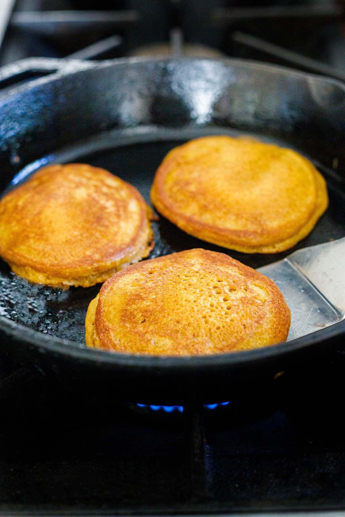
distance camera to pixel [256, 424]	34.7 centimetres
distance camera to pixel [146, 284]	36.3 centimetres
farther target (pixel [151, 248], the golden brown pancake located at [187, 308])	Pixel [151, 248]
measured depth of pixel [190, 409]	32.3 centimetres
